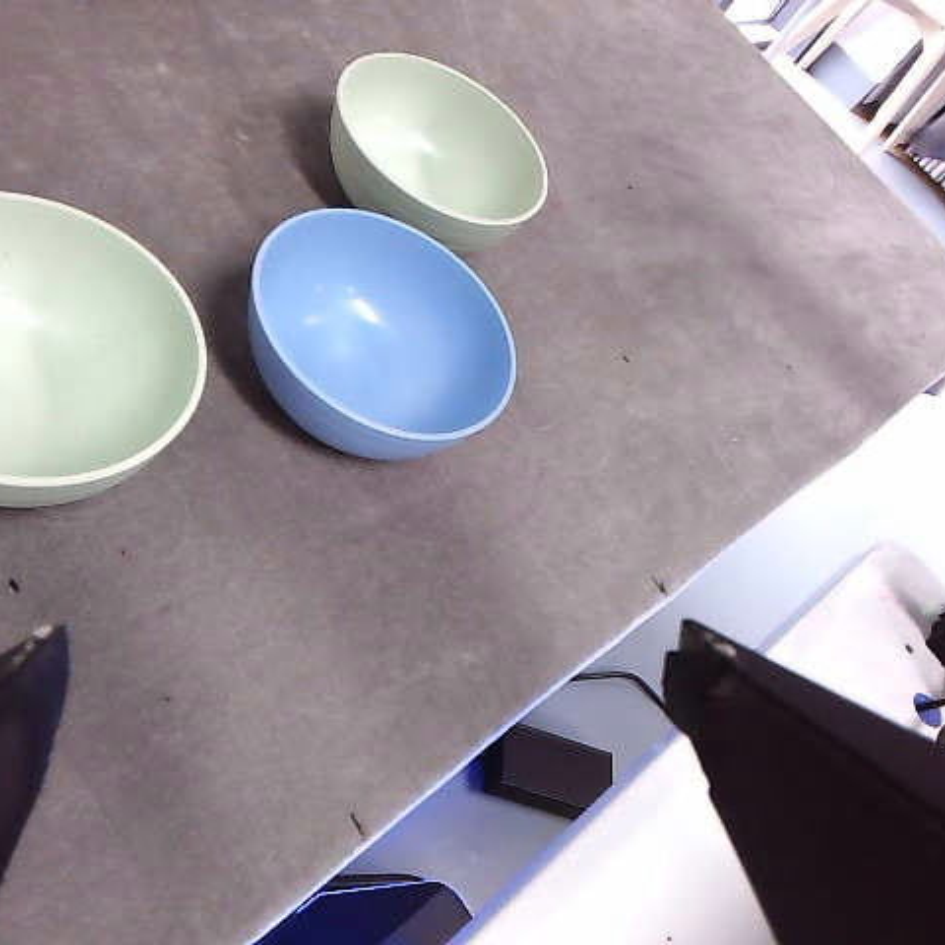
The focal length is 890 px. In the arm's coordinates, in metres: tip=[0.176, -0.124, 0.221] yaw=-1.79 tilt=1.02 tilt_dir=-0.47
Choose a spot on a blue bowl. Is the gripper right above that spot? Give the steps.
Blue bowl: at (382, 339)
Spot straight below the gripper: (128, 910)
Gap right in the image ≈ 0.092 m
Gap up in the image ≈ 0.285 m
Image right, in the arm's axes = (cos(yaw), sin(yaw)) = (cos(-1.79), sin(-1.79)) = (-0.217, -0.976)
Image up, in the arm's axes = (-sin(yaw), cos(yaw)) = (0.976, -0.217)
Move = gap right · image right + gap up · image up = 0.092 · (-0.217, -0.976) + 0.285 · (0.976, -0.217) = (0.258, -0.152) m
Goal = tip + move = (0.176, -0.124) + (0.258, -0.152) = (0.434, -0.276) m
Distance to move = √(0.258² + (-0.152)²) = 0.299 m
Lined up (within 0.02 m)? 0.299 ≥ 0.02, so no
